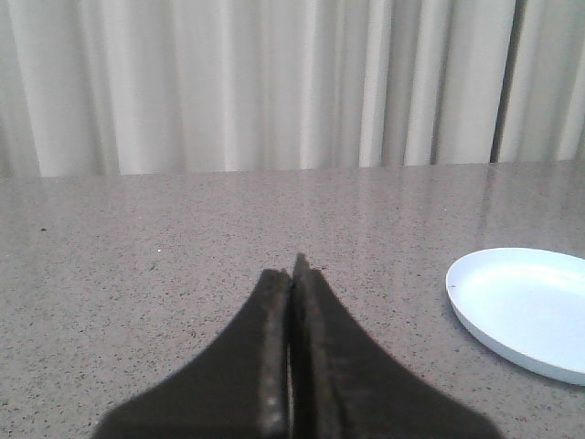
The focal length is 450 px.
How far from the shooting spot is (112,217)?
0.596m

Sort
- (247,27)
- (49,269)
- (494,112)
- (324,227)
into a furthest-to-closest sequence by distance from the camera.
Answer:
(494,112) > (247,27) > (324,227) > (49,269)

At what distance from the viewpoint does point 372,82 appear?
29.42 inches

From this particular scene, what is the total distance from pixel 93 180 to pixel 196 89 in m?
0.223

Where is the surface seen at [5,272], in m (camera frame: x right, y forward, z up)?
(-0.299, 0.469, -0.076)

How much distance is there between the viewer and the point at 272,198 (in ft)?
2.176

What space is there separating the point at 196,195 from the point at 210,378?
61.8 centimetres

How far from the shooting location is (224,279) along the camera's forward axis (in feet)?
1.491

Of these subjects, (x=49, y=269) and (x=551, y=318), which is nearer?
(x=551, y=318)

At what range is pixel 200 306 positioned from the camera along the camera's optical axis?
1.351ft

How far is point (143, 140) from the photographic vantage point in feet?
2.402

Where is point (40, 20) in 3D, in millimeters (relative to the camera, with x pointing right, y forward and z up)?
(-364, 650, 257)

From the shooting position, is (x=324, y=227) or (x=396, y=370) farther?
(x=324, y=227)

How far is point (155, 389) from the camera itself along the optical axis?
0.065 metres

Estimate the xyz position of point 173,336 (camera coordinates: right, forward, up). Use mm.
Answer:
(-100, 374, -114)

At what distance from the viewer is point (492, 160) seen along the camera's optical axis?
836mm

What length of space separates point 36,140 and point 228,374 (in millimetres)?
758

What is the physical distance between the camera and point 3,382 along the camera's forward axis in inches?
12.85

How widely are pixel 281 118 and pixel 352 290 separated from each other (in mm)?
403

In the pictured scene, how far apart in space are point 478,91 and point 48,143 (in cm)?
71.7

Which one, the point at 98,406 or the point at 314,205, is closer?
the point at 98,406

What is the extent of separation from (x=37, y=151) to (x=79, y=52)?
17.1cm

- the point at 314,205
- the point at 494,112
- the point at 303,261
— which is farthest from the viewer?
the point at 494,112
